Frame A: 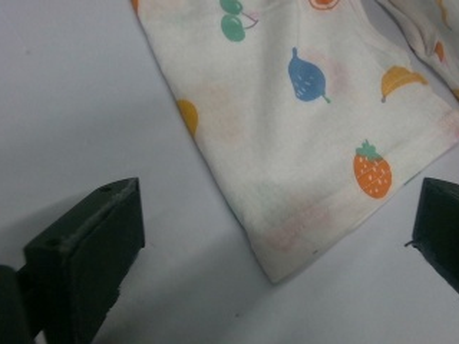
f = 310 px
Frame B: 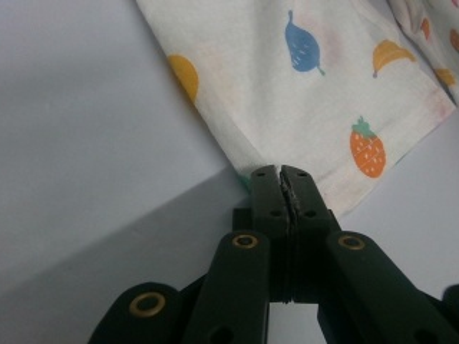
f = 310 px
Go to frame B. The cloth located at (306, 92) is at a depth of 14.1cm.
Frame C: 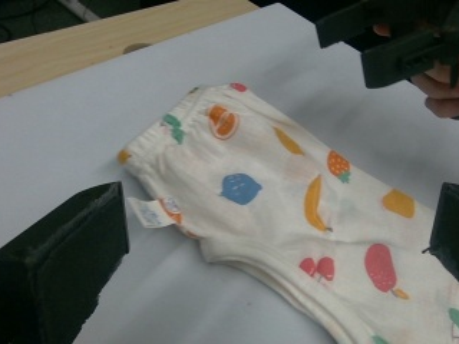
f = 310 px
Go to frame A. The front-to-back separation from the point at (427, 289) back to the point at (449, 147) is 3.6cm.
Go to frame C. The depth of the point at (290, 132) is 26.1cm.
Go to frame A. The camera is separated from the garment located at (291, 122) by 14.8cm.
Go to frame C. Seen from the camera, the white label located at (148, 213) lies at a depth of 19.5cm.
